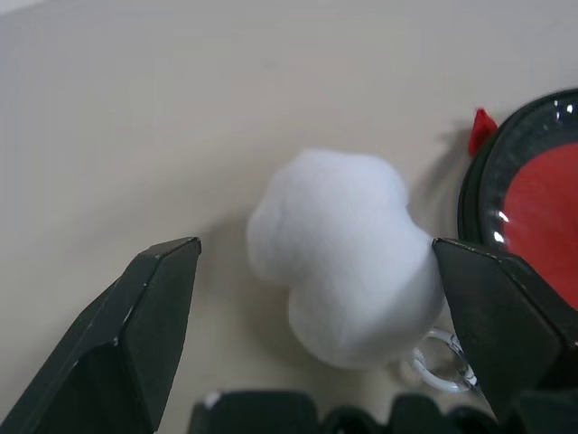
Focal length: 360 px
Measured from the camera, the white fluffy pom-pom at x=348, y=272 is 91 mm away.
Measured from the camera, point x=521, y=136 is 148 mm away.
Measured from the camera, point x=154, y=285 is 69 mm away.
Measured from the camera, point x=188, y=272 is 92 mm away.
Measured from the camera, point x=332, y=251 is 93 mm away.
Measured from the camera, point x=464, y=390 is 108 mm away.
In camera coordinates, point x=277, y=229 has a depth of 99 mm.
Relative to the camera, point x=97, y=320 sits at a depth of 61 mm.
